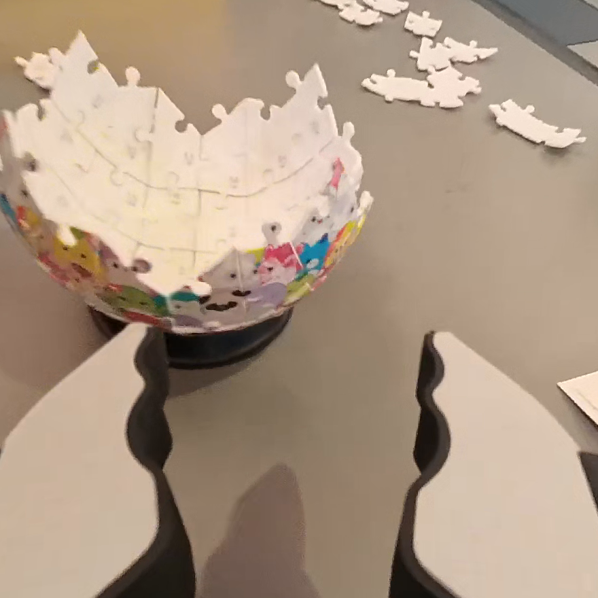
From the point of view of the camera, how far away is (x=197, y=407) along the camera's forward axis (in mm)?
209

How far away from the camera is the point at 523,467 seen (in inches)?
3.30

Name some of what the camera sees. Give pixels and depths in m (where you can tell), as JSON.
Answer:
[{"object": "black ring stand", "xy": [208, 339]}, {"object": "half-built puzzle ball", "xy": [173, 205], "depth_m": 0.262}]

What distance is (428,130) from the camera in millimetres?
373

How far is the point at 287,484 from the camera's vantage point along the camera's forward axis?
7.49 inches

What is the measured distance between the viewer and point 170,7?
1.458 ft

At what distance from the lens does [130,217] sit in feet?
0.826

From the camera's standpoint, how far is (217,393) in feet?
0.701

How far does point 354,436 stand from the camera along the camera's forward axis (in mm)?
208
